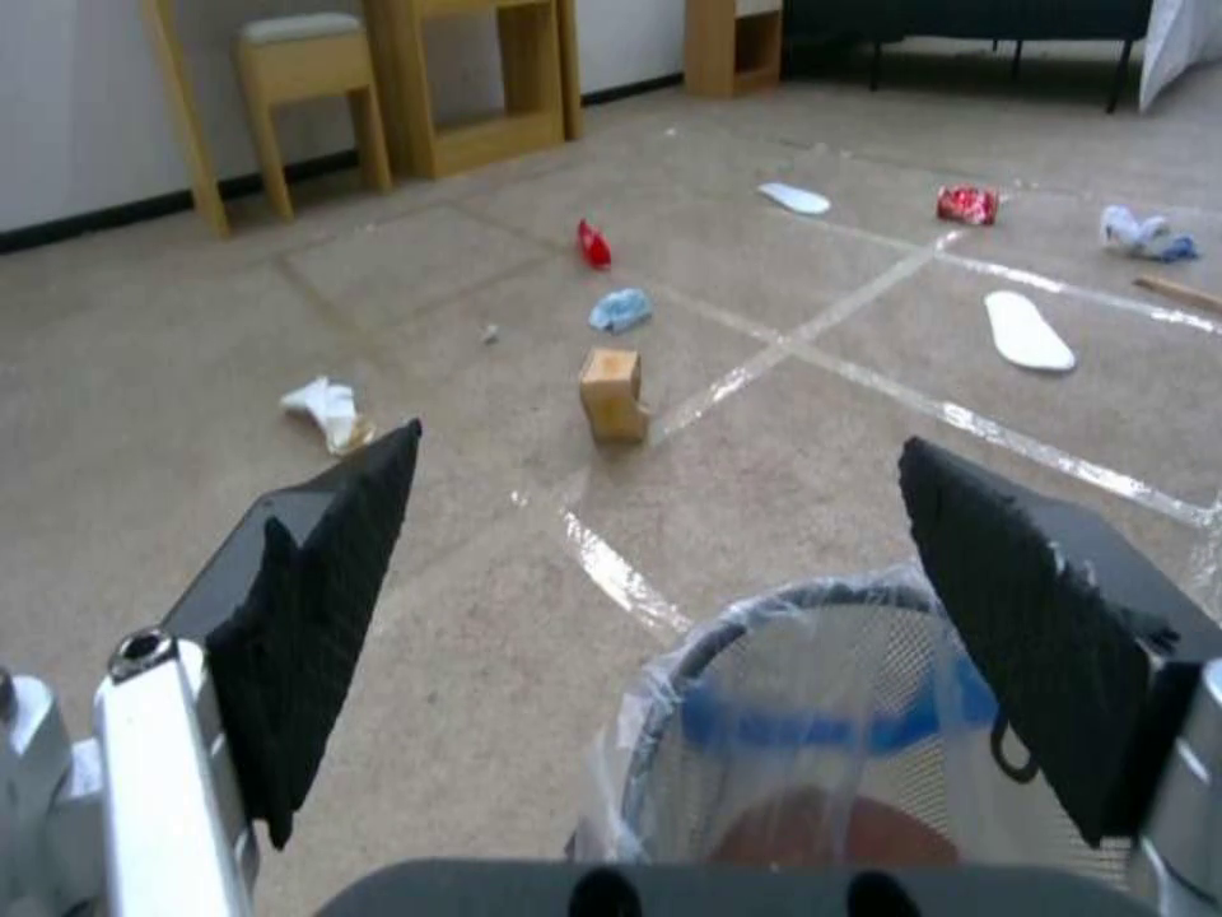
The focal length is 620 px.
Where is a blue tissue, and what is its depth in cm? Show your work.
Pixel: (621, 310)
Edges: (590, 325), (647, 297)
Apparent size = √((647 - 590)² + (325 - 297)²) = 64 px
Real size ≈ 12.2 cm
Depth = focal length · real size / apparent size = 620 · 12.2 / 64 = 118.2 cm
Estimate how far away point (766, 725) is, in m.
0.313
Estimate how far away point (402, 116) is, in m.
2.268
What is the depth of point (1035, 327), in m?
1.114
